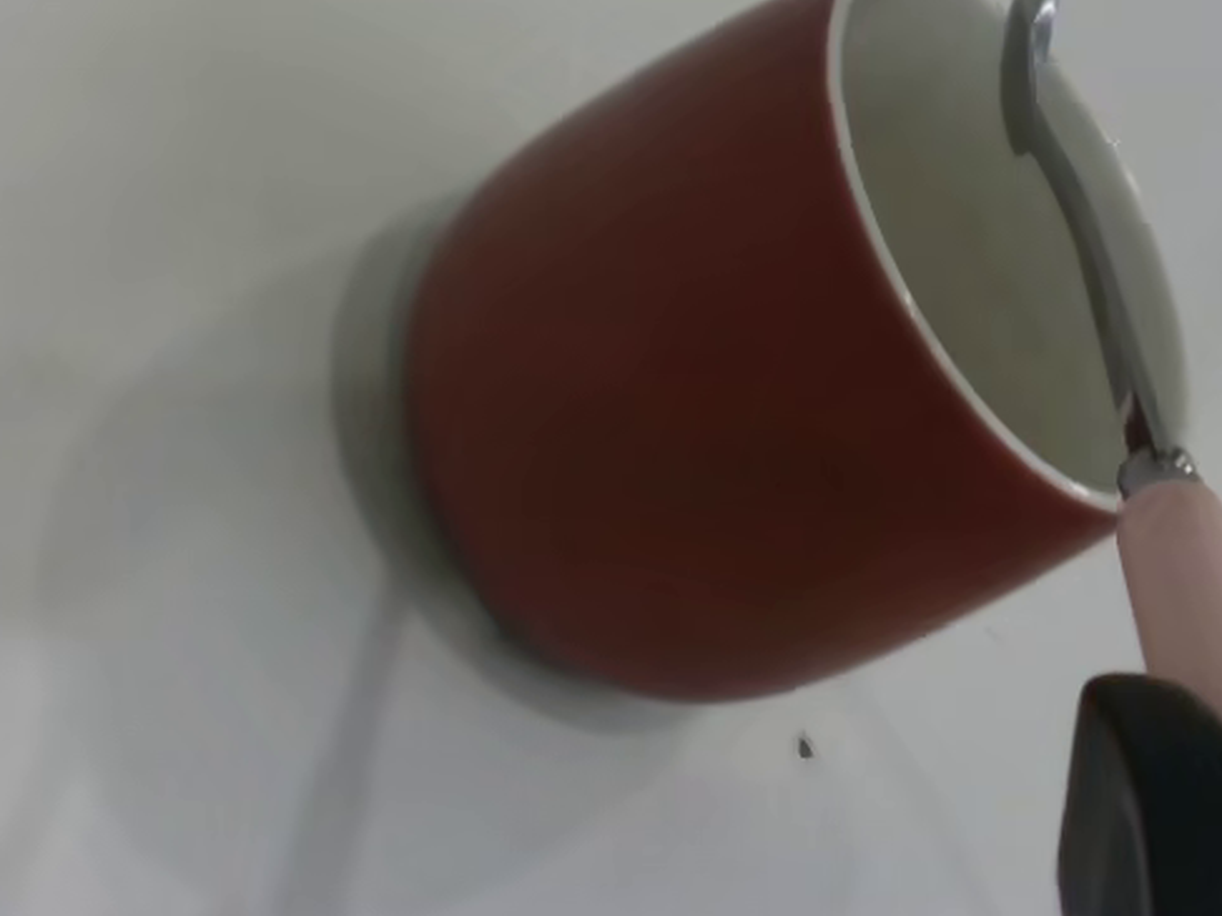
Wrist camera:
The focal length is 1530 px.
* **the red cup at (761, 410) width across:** 10.4 centimetres.
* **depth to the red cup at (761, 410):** 18.5 centimetres.
